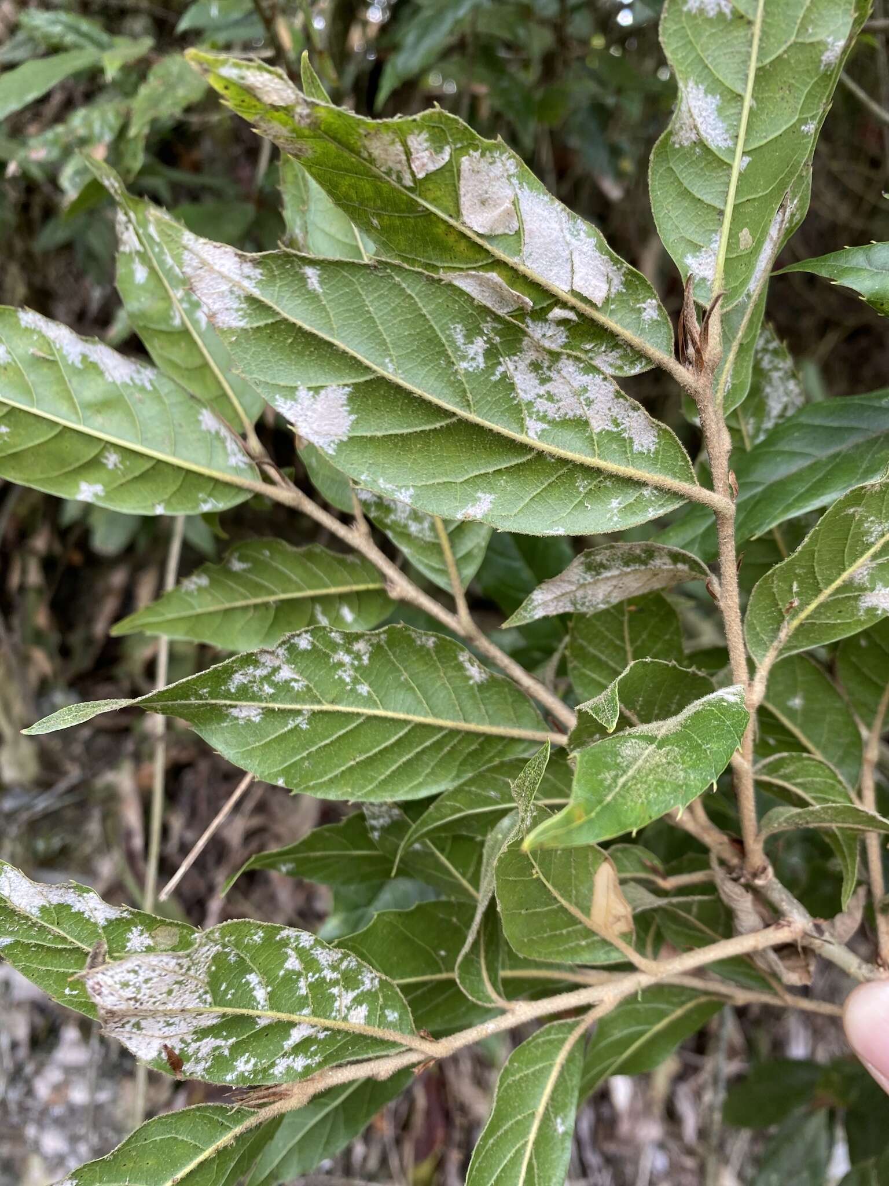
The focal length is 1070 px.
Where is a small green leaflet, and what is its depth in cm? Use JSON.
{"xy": [440, 395], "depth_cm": 20.8}
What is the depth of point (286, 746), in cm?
24.1
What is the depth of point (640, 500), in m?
0.212
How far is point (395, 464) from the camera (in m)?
0.211
